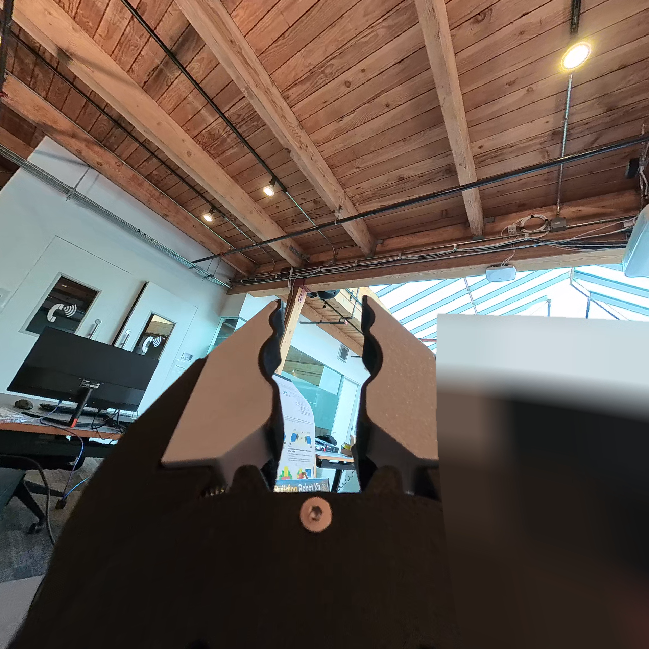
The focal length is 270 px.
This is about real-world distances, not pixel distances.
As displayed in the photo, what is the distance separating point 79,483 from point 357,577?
3647 mm

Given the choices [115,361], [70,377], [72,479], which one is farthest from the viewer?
[72,479]

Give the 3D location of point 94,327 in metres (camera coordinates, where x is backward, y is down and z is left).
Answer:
(-3.784, 0.035, 3.201)

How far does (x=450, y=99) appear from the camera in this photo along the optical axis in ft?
5.740

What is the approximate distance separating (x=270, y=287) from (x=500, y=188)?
3370 millimetres

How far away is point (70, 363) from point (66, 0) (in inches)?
109.53

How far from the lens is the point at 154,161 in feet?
10.970

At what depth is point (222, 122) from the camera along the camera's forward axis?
263.9cm

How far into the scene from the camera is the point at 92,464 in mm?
3014

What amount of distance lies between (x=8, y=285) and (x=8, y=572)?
3.230m

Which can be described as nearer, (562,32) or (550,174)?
(562,32)

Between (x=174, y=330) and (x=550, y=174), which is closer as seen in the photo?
(x=550, y=174)

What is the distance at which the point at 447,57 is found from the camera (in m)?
1.610

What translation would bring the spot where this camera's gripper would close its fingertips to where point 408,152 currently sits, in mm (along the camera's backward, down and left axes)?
(-2273, -1517, -752)

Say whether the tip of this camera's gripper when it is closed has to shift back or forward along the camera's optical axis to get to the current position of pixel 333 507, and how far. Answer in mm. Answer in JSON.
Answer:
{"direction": "back", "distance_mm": 101}

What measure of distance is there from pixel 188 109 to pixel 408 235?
8.661ft

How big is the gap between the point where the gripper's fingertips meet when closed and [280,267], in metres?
4.684

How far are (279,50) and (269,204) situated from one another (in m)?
1.663

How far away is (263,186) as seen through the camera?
325.8 centimetres

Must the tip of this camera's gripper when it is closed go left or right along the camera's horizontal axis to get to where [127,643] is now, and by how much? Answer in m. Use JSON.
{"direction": "left", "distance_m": 0.026}

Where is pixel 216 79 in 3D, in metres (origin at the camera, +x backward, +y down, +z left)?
(-2.274, -2.048, 0.899)

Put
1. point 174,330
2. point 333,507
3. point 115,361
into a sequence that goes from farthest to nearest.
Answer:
point 174,330 → point 115,361 → point 333,507

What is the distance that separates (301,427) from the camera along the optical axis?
882 millimetres

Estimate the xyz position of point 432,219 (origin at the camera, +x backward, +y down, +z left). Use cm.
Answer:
(-307.2, -118.8, -121.9)

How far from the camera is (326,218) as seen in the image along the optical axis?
349.5 centimetres

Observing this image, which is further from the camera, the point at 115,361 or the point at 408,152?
the point at 408,152

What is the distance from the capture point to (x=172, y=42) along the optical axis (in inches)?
83.06
